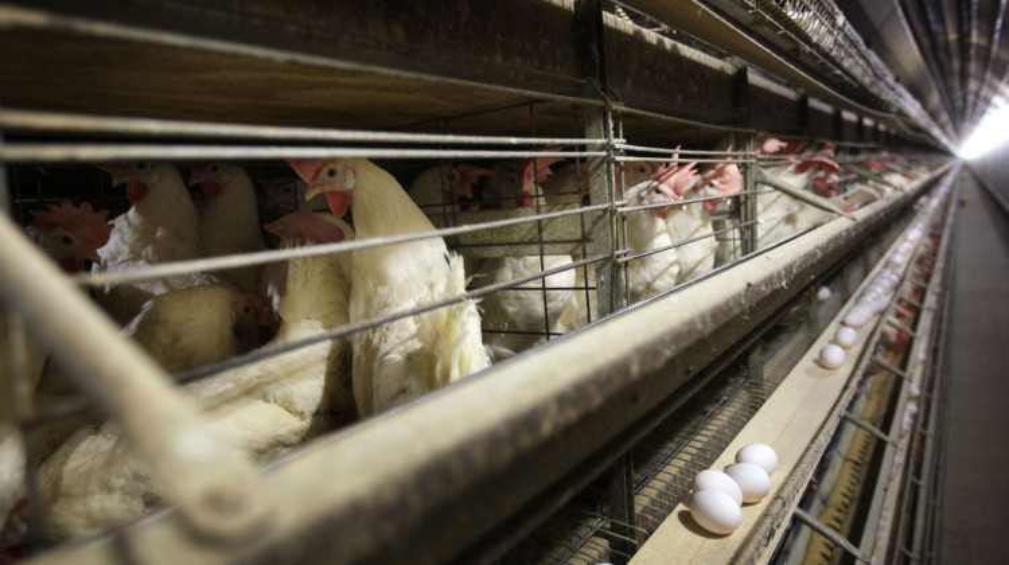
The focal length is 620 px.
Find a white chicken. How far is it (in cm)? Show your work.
Position in the image: (225, 401)
Edge pixels: (45, 525), (346, 323)
Size in the image = √((346 - 45)² + (525 - 323)²) = 362 px
Physical size ≈ 28.0 cm
Depth = focal length × physical size / size in the image = 620 × 28.0 / 362 = 48.0 cm
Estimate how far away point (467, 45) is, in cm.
38.8
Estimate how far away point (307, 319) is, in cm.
55.5
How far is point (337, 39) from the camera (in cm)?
32.6
